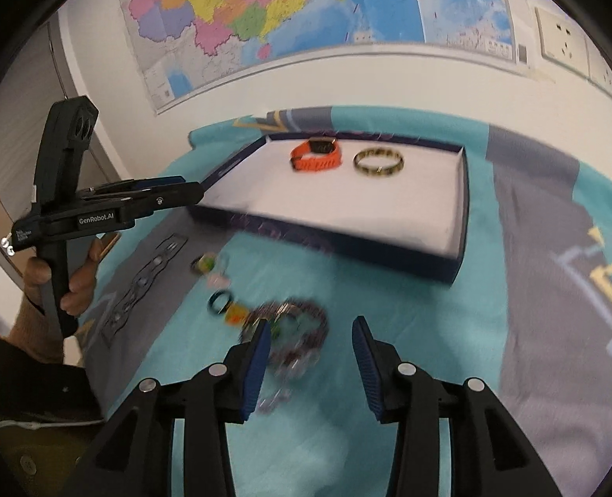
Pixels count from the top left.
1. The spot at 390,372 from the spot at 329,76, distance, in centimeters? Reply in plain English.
In the real scene, the spot at 390,372 and the spot at 329,76 are separated by 42.1 centimeters, point to point.
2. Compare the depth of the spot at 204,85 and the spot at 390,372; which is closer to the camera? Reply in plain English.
Of the spot at 390,372 and the spot at 204,85, the one nearer the lens is the spot at 390,372.
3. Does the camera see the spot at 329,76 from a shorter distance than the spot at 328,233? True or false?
false
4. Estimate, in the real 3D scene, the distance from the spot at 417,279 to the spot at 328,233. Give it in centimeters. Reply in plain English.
distance from the spot at 417,279 to the spot at 328,233 is roughly 7.3 centimeters
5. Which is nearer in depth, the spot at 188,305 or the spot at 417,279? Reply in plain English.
Of the spot at 188,305 and the spot at 417,279, the lower depth value goes to the spot at 417,279.
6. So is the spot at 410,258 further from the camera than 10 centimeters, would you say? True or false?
true
